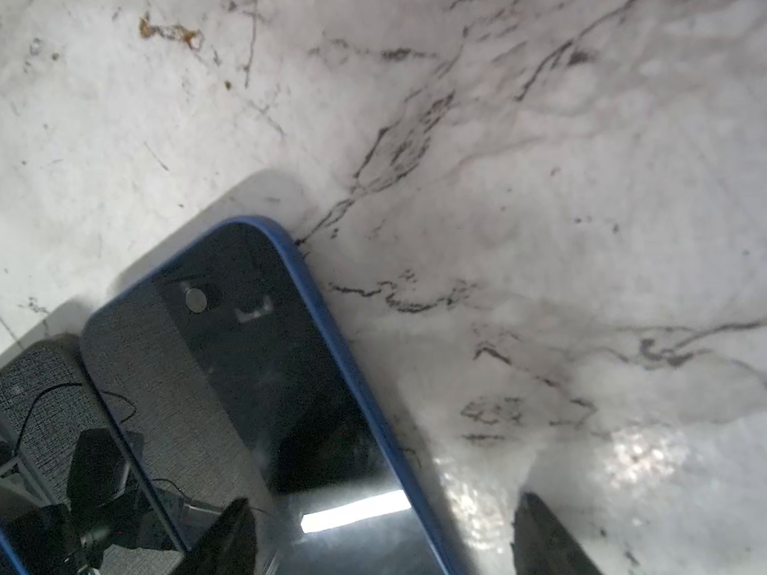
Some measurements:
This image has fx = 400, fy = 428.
Q: How far is the blue-cased phone seen at (265, 385) beyond where the jaws currently end, along the gripper axis? Report lengths in millimetres.
A: 16 millimetres.
Q: What translation, sideways and vertical only, points the jaws at the blue-cased phone seen at (265, 385)?
A. right by 25 millimetres, up by 25 millimetres
B. left by 25 millimetres, down by 25 millimetres
C. left by 25 millimetres, up by 25 millimetres
D. right by 25 millimetres, down by 25 millimetres
A: C
